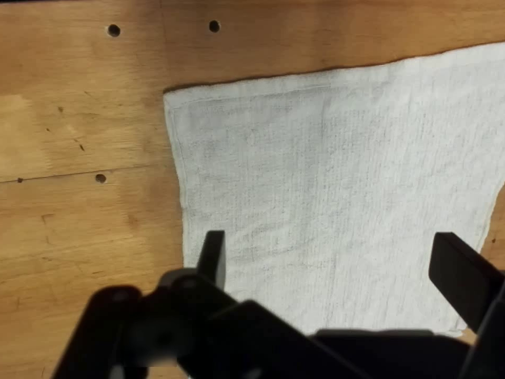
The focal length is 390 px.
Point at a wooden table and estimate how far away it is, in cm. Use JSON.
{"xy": [13, 295], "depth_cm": 40.1}
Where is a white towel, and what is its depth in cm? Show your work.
Position in the image: (339, 178)
Edge pixels: (183, 233), (504, 183)
Size in pixels = sqrt((504 - 183)**2 + (233 - 183)**2) = 325 px
True size ~ 37.1 cm
Depth = focal length * true size / size in pixels = 390 * 37.1 / 325 = 44.5 cm
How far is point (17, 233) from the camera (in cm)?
37.0
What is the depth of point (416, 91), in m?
0.38
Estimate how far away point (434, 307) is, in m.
0.53
